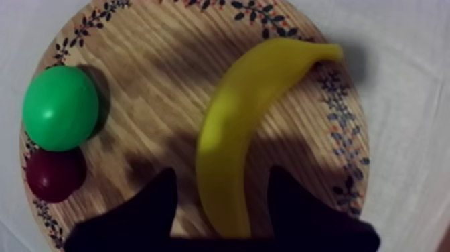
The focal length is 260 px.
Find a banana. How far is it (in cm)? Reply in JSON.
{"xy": [249, 100], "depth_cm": 14.5}
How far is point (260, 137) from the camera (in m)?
0.176
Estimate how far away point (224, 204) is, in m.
0.152
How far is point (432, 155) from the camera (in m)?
0.168
